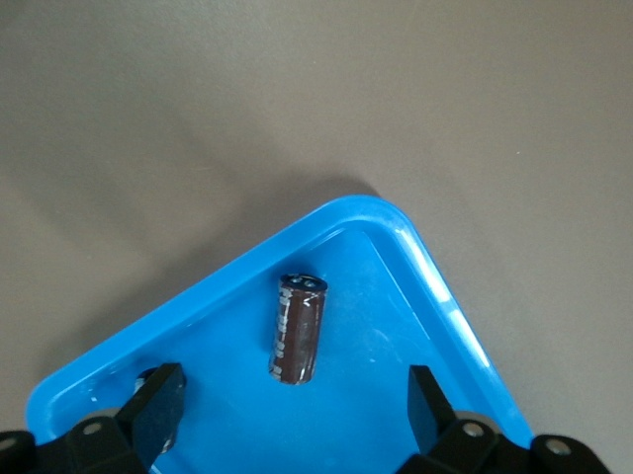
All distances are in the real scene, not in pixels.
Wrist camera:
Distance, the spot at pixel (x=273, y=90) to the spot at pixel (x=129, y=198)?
Around 10.8cm, point to point.

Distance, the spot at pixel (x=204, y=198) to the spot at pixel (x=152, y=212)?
Around 3.3cm, point to point.

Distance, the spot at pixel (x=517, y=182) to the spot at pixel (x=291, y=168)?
Around 14.0cm, point to point.

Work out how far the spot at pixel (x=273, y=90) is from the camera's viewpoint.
Somewhere near 22.0cm.

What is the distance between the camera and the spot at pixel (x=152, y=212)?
Roughly 23.3cm.

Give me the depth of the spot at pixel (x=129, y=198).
Maybe 23.1cm.

